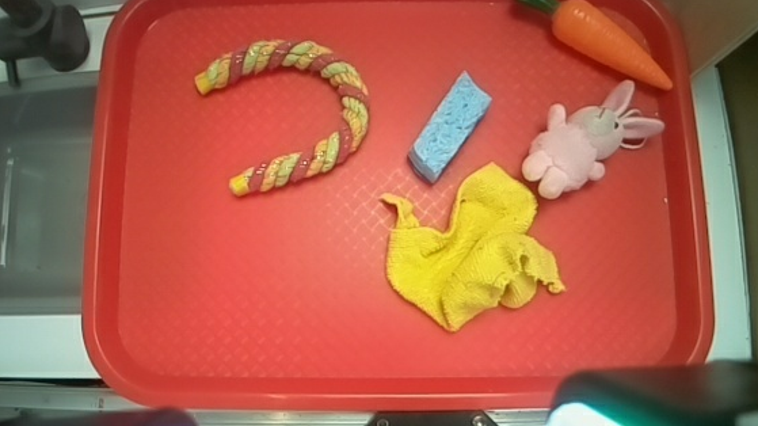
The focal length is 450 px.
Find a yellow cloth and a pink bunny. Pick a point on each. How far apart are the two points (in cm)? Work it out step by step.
Yellow cloth: at (475, 251), depth ≈ 25.4 cm
Pink bunny: at (582, 145), depth ≈ 26.9 cm
Offset in the image plane ≈ 9.5 cm
Depth offset = 26.9 − 25.4 = 1.5 cm
Straight-line distance = √(offset in the image plane² + depth offset²) = √(9.5² + 1.5²) = 9.6 cm
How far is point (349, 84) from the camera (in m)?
0.289
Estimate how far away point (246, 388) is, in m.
0.277
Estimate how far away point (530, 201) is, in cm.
27.9
